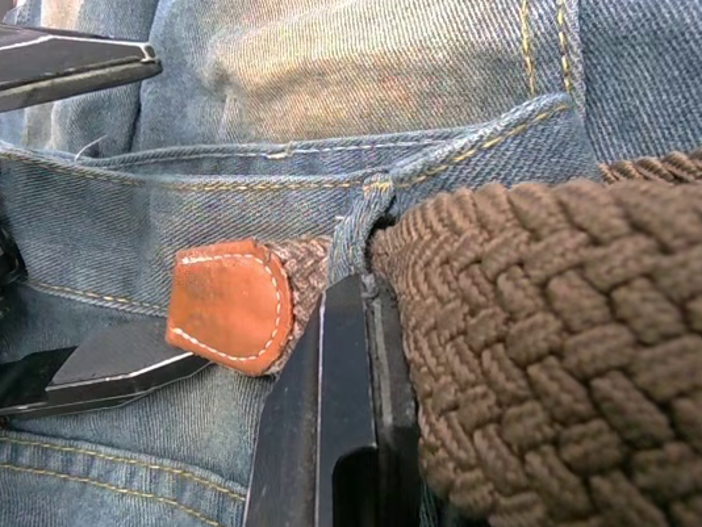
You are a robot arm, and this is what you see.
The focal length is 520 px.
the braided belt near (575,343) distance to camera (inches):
2
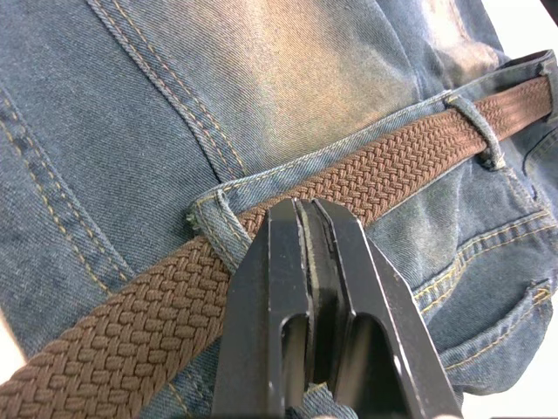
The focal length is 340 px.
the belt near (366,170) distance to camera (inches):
5
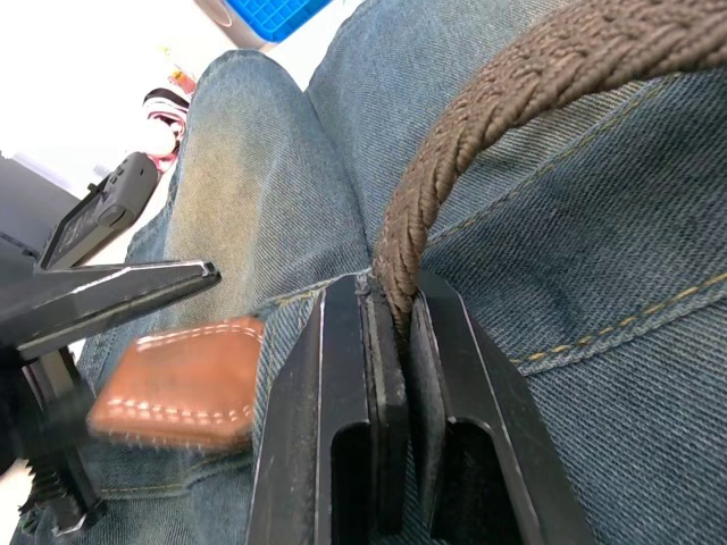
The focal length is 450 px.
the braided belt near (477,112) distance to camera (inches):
3
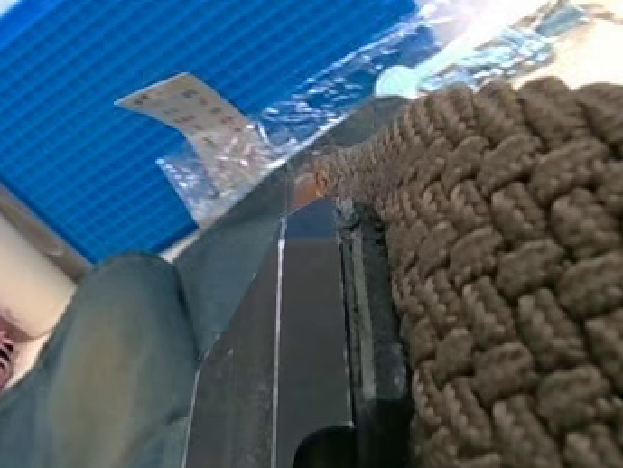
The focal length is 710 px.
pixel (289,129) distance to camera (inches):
22
